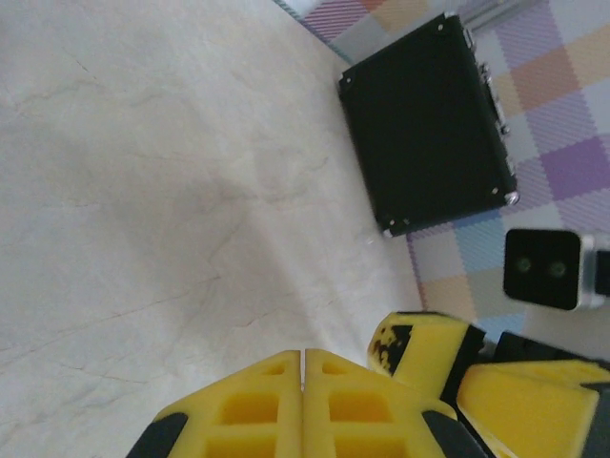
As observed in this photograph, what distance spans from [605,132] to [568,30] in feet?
0.644

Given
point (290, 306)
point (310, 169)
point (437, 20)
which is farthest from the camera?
point (437, 20)

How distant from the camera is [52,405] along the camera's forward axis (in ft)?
0.703

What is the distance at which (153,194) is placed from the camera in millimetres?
307

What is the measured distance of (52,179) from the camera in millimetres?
248

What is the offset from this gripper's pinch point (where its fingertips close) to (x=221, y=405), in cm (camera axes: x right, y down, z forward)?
(-1.5, -0.3, -2.6)

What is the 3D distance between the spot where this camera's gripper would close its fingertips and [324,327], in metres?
0.360

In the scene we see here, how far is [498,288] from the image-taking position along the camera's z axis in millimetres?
686

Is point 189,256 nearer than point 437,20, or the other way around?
point 189,256

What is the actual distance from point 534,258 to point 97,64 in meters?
0.340

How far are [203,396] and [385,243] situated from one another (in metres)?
0.603

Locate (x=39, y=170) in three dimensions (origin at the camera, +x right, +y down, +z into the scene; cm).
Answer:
(-17.1, -3.9, 24.3)

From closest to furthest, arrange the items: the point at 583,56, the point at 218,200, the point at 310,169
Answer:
1. the point at 218,200
2. the point at 310,169
3. the point at 583,56

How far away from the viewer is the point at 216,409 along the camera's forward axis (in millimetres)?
65

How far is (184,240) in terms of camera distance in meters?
0.319

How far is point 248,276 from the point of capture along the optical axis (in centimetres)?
36.7

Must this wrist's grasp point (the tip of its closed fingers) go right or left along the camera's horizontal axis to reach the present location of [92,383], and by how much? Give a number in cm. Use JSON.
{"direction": "left", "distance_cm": 13.1}

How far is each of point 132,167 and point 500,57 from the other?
71.9cm

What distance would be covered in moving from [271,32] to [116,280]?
0.429 metres

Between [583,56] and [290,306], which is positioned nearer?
[290,306]

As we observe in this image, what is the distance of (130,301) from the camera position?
10.49 inches

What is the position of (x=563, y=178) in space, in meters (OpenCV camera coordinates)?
(0.454, -0.088, 0.636)

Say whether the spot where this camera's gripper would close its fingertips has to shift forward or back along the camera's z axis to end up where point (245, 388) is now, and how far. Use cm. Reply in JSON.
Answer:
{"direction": "back", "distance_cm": 2.2}

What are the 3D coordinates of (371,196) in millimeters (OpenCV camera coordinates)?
(122, -58, 639)

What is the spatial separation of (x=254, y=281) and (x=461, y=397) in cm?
26.4

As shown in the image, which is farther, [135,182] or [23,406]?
[135,182]

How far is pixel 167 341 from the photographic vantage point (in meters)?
0.281
